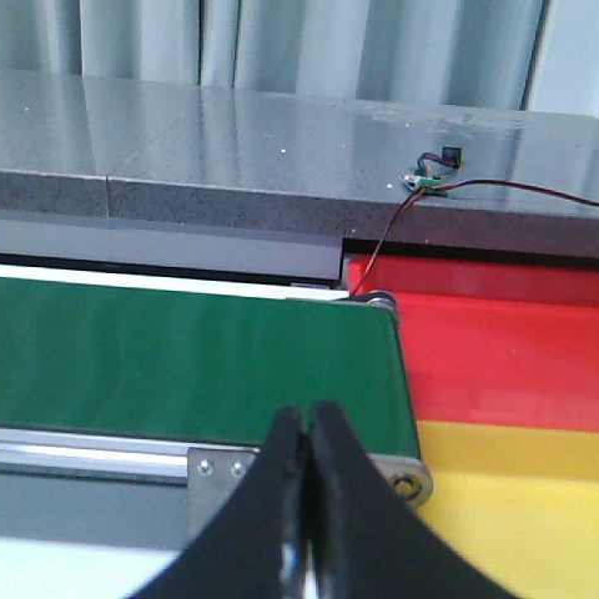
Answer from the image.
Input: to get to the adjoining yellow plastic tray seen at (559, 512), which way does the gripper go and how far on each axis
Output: 14.2 cm to the right / 17.3 cm down / 18.7 cm forward
